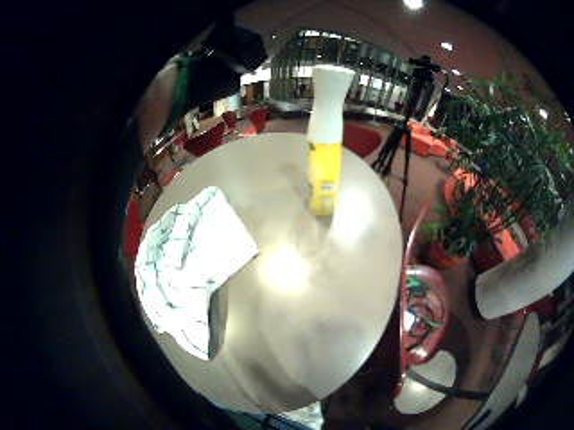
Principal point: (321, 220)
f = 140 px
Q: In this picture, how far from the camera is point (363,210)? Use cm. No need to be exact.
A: 31 cm
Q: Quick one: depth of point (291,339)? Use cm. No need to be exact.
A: 17 cm
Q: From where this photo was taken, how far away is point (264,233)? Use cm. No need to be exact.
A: 27 cm
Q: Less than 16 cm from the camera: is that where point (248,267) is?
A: No
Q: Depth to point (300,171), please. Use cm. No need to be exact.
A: 38 cm
